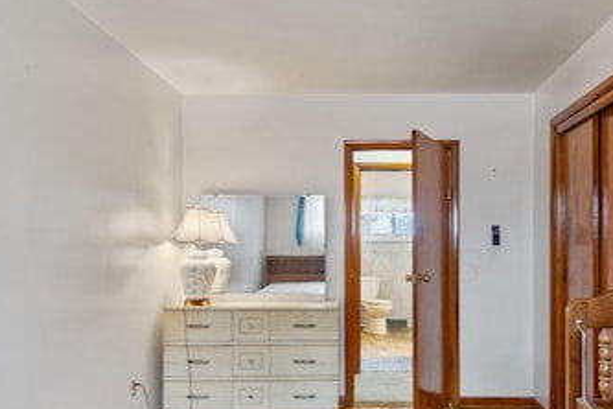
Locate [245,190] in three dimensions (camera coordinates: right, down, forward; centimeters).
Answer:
(-42, -8, 395)

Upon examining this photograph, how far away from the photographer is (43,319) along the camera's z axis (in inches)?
90.9

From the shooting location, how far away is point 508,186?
3.74 meters

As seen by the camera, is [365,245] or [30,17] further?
[365,245]

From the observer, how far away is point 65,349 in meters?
2.44

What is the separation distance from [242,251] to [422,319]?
4.56ft

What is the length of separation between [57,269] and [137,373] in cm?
100

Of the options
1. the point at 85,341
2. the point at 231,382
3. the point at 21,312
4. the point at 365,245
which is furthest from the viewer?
the point at 365,245

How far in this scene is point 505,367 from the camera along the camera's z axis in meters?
3.61

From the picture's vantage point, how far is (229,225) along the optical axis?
12.7 ft

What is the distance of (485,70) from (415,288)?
1409 mm

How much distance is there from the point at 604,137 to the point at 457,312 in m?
1.54

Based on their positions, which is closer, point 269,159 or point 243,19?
point 243,19

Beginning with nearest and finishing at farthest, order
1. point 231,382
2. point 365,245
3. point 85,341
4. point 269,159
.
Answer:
point 85,341, point 231,382, point 269,159, point 365,245

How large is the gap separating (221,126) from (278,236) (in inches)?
35.1

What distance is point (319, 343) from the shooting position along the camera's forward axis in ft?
10.8

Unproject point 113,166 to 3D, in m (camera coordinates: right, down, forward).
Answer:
(-1.00, -0.18, 2.96)

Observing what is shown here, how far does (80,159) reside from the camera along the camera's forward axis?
2.65 metres

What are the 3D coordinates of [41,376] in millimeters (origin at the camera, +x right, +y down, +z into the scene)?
(-1083, 723, 2262)

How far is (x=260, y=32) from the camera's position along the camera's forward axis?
112 inches

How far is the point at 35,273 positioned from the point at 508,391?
3.05m

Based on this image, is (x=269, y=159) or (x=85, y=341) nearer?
(x=85, y=341)

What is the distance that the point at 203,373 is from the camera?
3.35 metres
